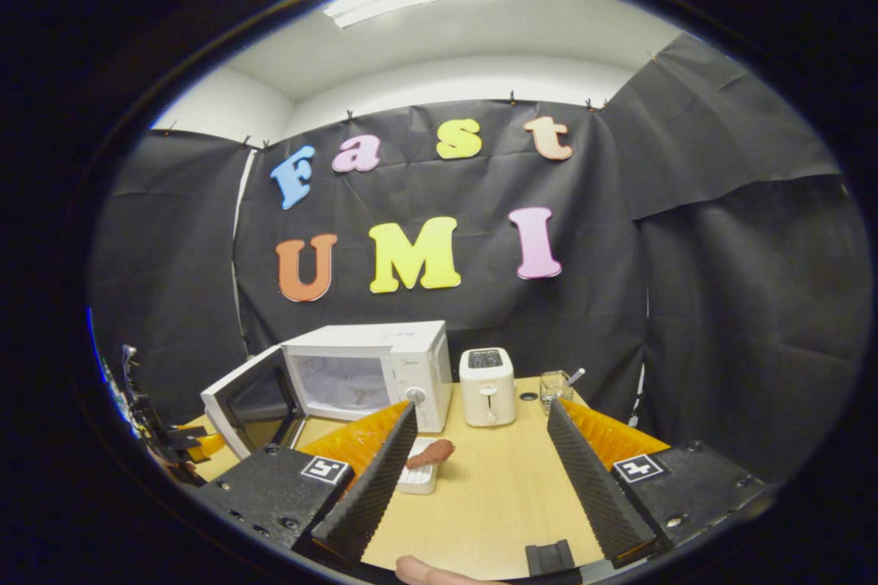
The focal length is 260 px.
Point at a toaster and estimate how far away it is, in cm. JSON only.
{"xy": [487, 386], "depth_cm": 57.5}
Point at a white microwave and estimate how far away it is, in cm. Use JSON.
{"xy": [404, 361], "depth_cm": 52.6}
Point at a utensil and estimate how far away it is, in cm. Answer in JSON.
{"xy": [553, 387], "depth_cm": 63.2}
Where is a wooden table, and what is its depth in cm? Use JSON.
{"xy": [487, 500], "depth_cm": 32.3}
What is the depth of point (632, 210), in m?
0.89
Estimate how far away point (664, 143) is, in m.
0.58
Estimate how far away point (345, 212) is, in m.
0.96
